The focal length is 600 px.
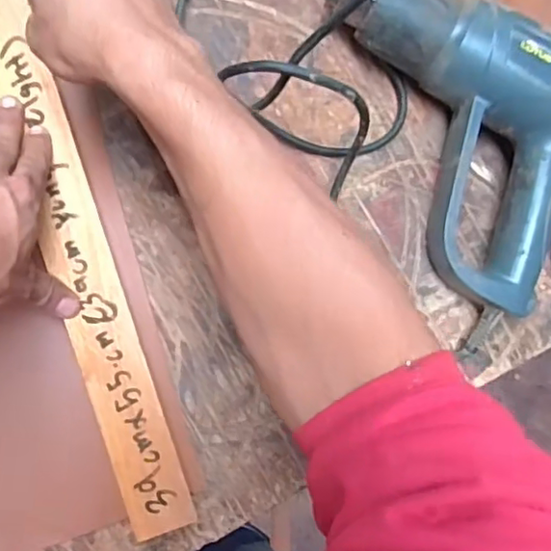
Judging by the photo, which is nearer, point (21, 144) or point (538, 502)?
point (538, 502)

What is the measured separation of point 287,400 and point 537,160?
31.6 cm

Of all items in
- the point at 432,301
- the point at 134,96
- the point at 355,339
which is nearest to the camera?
the point at 355,339

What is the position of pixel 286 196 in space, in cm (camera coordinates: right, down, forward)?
(0.4, -3.6, 28.5)

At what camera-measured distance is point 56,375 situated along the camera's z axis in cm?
45.5

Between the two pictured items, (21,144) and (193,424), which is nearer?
(21,144)

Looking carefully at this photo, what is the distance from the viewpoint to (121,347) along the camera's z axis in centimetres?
42.7

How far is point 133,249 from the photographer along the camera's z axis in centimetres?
46.4

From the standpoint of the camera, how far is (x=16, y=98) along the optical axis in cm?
42.7

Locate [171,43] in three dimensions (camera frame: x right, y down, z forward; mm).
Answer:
(-54, -117, 316)

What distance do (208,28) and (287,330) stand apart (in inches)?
12.37

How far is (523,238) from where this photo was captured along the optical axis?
49.5cm

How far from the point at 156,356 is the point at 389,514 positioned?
0.275 m

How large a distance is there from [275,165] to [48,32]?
0.152 m

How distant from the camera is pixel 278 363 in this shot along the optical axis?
29.5 cm

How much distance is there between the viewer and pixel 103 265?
0.431 meters

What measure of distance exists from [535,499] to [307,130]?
35.0cm

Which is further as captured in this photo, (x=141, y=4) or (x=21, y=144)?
(x=21, y=144)

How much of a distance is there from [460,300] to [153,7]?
1.084 ft

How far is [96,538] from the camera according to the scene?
1.436ft

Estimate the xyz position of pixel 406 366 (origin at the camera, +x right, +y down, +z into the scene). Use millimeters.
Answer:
(58, 42, 275)

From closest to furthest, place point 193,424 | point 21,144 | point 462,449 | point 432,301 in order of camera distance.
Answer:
point 462,449
point 21,144
point 193,424
point 432,301

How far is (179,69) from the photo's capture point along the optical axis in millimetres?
308
